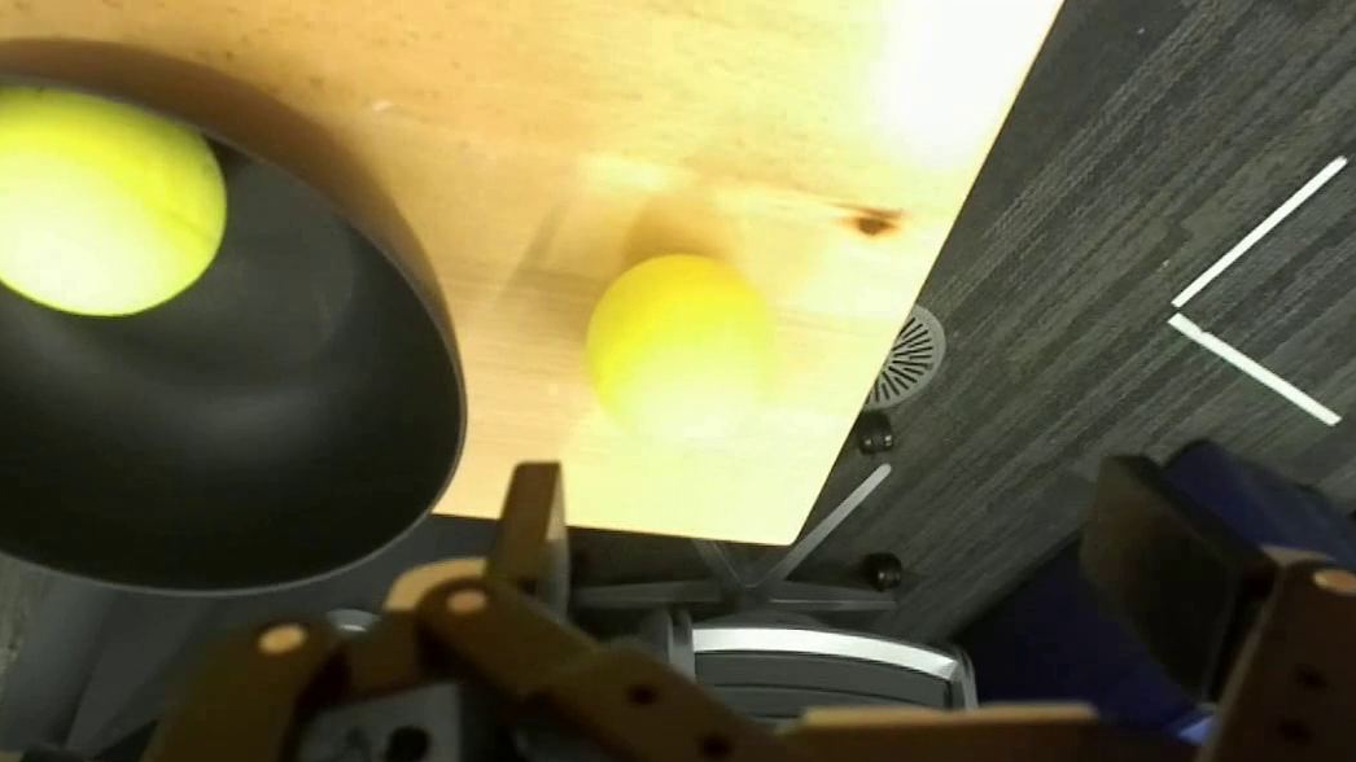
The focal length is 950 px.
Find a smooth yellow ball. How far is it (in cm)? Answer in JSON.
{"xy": [679, 346], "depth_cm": 29.1}
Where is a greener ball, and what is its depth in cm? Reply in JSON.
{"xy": [84, 202], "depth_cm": 23.3}
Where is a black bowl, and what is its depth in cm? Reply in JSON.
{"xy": [191, 442], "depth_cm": 32.2}
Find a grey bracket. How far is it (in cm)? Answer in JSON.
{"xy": [370, 736], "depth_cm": 10.0}
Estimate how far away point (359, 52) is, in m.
0.26
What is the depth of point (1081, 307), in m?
1.25
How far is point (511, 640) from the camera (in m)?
0.10
